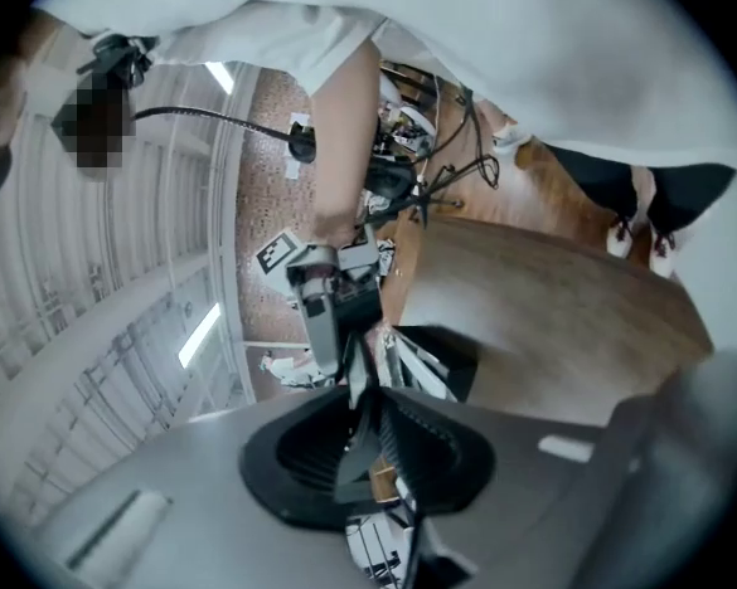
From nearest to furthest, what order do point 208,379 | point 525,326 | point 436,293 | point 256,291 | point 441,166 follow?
1. point 525,326
2. point 436,293
3. point 441,166
4. point 208,379
5. point 256,291

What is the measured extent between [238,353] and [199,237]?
8.566ft

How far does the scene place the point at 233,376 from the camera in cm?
377.6

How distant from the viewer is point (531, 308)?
0.962ft

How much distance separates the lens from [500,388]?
1.068 feet

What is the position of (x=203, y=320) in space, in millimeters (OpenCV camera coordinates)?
(-2153, 328, 1988)

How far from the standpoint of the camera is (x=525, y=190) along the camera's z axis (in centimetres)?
88.3

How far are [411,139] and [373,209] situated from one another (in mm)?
1009

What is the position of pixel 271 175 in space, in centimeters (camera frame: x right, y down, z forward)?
(-162.2, -203.4, 270.6)

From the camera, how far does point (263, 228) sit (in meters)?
3.017

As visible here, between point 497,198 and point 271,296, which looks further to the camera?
point 271,296

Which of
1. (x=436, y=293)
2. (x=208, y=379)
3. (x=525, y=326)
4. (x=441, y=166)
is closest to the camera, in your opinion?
(x=525, y=326)

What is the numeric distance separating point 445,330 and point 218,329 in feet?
13.235

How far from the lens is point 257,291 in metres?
3.421

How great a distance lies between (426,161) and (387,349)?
2.109 m

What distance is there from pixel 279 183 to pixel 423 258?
3289 mm

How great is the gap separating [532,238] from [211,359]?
4323 mm

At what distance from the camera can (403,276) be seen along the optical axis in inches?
91.03

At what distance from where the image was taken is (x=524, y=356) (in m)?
0.293

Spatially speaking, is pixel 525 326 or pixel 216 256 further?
pixel 216 256

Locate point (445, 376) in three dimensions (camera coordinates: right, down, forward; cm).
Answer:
(15.6, 16.6, 35.2)

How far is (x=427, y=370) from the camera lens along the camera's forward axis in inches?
15.56

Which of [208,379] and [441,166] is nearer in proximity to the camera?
[441,166]
